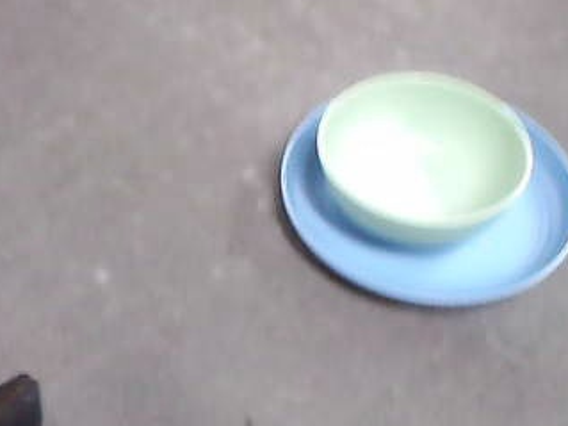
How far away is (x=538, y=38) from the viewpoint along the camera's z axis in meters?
0.68

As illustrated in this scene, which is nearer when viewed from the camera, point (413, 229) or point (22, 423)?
point (22, 423)

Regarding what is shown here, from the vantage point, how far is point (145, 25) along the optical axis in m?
0.68

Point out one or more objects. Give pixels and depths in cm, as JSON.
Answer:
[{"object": "plate", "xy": [472, 271], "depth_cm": 50.4}, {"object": "bowl", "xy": [422, 152], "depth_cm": 57.0}]

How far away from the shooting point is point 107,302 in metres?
0.49

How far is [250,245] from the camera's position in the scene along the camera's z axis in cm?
52.3

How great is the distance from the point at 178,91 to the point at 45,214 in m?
0.15

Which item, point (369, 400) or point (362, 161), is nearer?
point (369, 400)

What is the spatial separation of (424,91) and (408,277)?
0.14 metres

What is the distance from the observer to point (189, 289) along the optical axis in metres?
0.50

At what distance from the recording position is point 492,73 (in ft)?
2.12

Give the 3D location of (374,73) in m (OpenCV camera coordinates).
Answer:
(0.073, -0.112, 0.643)

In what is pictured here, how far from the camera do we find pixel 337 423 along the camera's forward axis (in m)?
0.44

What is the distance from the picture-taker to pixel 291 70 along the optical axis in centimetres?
64.4

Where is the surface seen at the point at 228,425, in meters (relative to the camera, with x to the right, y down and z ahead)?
(-0.029, 0.114, 0.440)

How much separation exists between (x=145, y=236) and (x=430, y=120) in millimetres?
211

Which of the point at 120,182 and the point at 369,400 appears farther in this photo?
the point at 120,182

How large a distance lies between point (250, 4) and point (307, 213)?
255 millimetres
